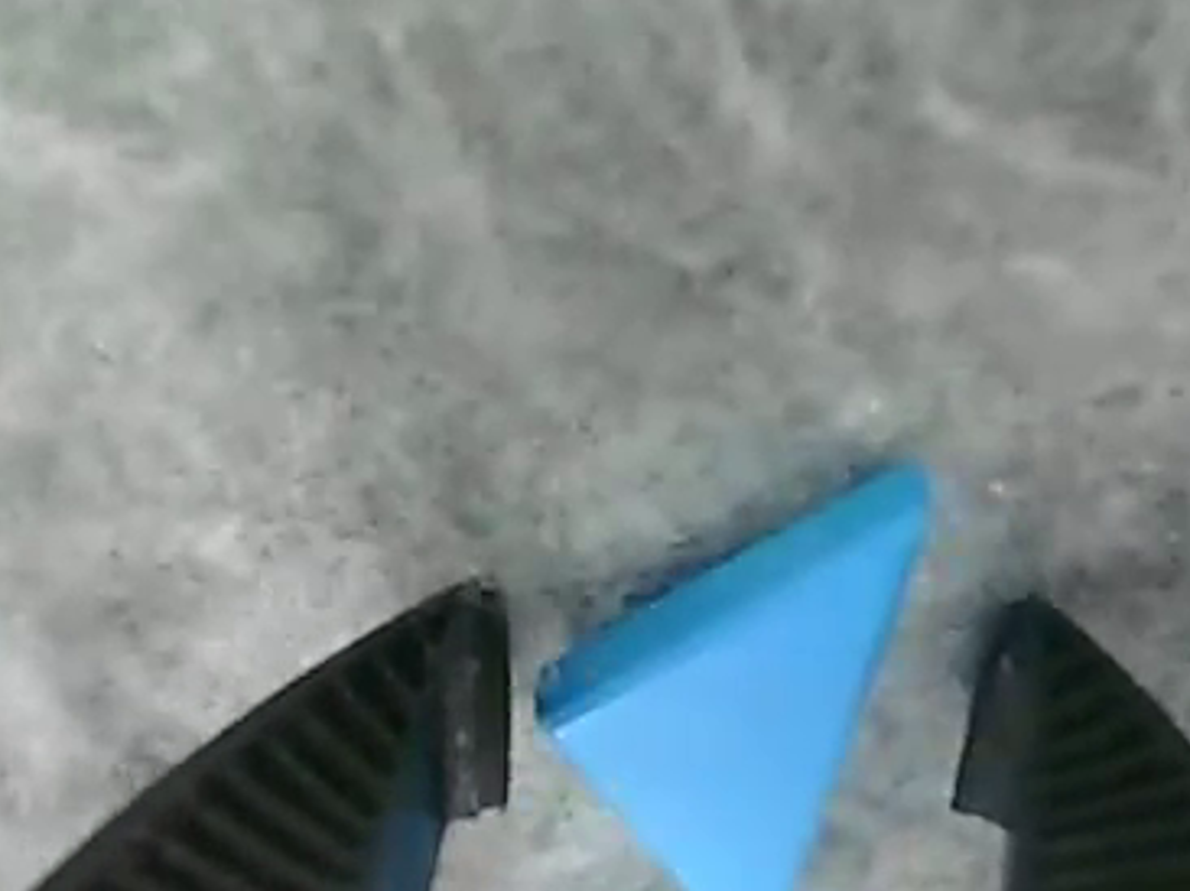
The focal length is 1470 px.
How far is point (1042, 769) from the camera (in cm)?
10.1
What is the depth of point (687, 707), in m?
0.112
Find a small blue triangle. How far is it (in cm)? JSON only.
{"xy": [746, 697], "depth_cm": 11.1}
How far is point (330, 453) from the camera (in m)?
0.114
